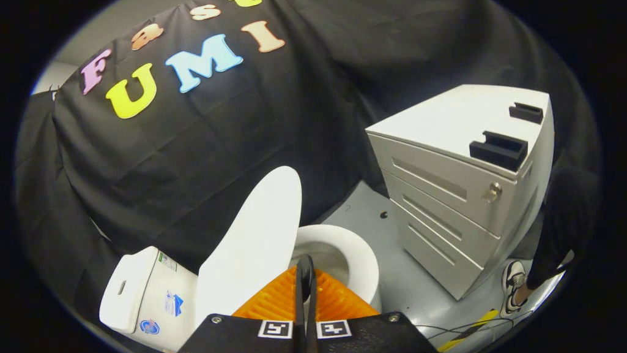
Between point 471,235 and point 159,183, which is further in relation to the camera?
point 159,183

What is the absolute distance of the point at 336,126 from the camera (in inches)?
46.25

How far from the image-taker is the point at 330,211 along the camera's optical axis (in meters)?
1.211

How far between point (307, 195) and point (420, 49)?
1.049m

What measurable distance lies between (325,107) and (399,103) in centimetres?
43.8

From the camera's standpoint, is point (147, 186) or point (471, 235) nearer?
point (471, 235)

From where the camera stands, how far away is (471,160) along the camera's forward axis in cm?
20.6

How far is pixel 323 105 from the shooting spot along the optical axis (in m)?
1.111

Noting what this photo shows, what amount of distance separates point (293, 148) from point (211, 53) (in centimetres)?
78.5

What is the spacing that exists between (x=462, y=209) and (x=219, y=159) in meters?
0.970

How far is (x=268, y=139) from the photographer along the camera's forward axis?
996 mm

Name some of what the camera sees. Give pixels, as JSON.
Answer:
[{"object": "tank", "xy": [148, 299]}, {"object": "bowl", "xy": [349, 255]}]

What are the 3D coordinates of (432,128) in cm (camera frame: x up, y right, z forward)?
(10.5, 22.3, 32.1)

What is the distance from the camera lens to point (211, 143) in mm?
874

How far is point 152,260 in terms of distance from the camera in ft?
1.087

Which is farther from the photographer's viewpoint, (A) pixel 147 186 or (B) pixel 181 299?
(A) pixel 147 186

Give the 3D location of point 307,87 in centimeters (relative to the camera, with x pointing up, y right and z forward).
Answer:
(58.0, -2.9, 104.5)

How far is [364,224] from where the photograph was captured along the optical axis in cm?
96.1
